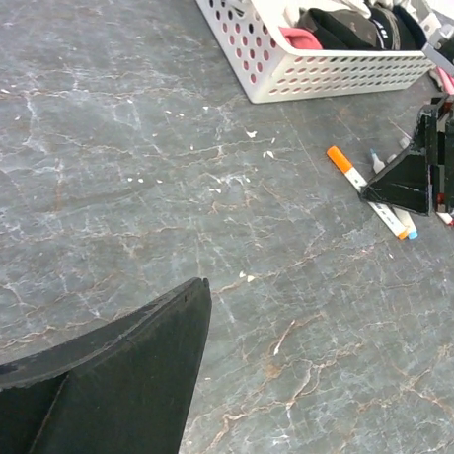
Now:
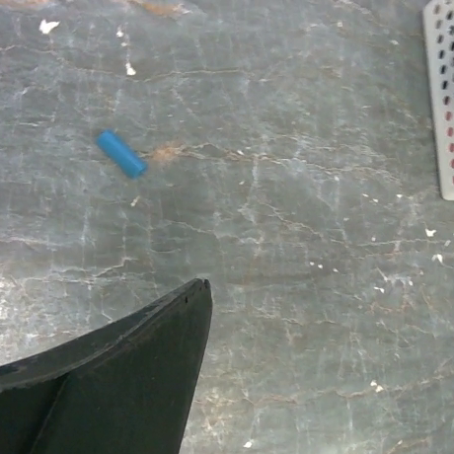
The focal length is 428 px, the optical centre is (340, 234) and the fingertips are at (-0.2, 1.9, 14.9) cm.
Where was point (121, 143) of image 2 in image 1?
out of view
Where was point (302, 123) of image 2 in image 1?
[71, 58]
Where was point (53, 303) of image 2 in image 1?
out of view
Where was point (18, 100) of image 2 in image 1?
out of view
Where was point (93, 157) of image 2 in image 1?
out of view
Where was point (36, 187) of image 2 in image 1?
out of view
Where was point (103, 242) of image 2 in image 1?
out of view
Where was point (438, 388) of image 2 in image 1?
[314, 266]
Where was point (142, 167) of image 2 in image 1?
out of view
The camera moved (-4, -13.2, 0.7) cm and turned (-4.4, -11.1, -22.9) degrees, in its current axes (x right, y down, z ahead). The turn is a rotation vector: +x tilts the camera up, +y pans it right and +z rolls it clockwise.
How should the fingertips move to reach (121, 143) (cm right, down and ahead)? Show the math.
Same point in image 1: out of view, so can't triangulate
Depth ≈ 25.7 cm
Right of the camera = (x − centre x) × depth / focal length = (121 − 340) × 25.7 / 428 = -13.2 cm
Down from the camera = (y − centre y) × depth / focal length = (143 − 234) × 25.7 / 428 = -5.5 cm
Offset = (right, down, depth) − fingertips = (-13.2, -5.5, 25.7) − (-0.2, 1.9, 14.9) = (-13.0, -7.4, 10.8) cm
Would the fingertips close on that exact spot? no
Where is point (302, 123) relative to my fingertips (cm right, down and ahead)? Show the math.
Same point in image 1: (71, 58)
Lens distortion: small
Corrected for the turn = (71, 58) rotated by (4.4, 11.1, 22.9) degrees = (254, -38)
Disparity in y = -38 − 123 = -161 px
Pixels from centre = -38 − 234 = -272 px
Depth = (focal length × move down − pixels from centre × move ahead) / disparity = (428 × (-13.2) − (-272) × 0.7) / (-161) = (-5649.6 − (-190.4)) / (-161) = -5459.2 / (-161) = 33.9 cm
Right of the camera = (x − centre x) × depth / focal length = (302 − 340) × 33.9 / 428 = -3.0 cm
Down from the camera = (y − centre y) × depth / focal length = (123 − 234) × 33.9 / 428 = -8.8 cm
Offset = (right, down, depth) − fingertips = (-3.0, -8.8, 33.9) − (-0.2, 1.9, 14.9) = (-2.8, -10.7, 19.0) cm
Would the fingertips close on that exact spot? no
